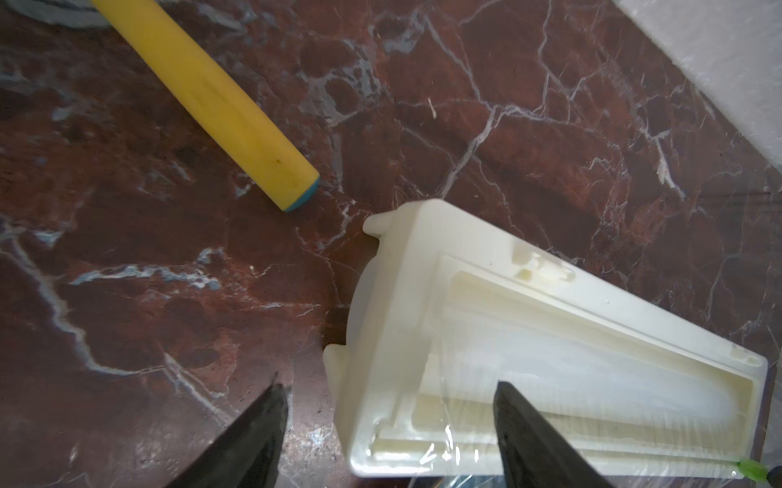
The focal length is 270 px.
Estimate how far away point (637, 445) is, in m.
0.158
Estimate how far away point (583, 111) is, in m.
0.234
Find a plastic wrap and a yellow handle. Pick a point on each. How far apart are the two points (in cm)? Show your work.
Plastic wrap: pixel (422, 336), depth ≈ 9.6 cm
Yellow handle: pixel (218, 104), depth ≈ 11.2 cm
Difference across the image ≈ 11.7 cm
Depth difference = 11.2 - 9.6 = 1.6 cm
Straight-line distance = sqrt(difference across the image^2 + depth difference^2) = sqrt(11.7^2 + 1.6^2) = 11.8 cm
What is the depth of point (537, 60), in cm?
21.1
